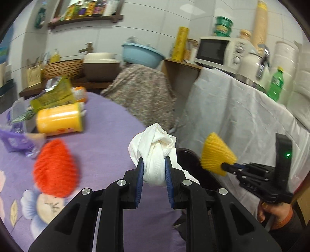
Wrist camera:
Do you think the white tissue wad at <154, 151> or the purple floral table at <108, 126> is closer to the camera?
white tissue wad

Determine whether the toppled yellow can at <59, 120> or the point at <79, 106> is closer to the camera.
toppled yellow can at <59, 120>

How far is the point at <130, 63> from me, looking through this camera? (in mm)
743

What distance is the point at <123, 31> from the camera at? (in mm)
785

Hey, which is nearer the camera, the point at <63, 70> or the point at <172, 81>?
point at <63, 70>

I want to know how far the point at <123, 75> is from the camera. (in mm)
658

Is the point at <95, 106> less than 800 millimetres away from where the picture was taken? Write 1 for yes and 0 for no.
1

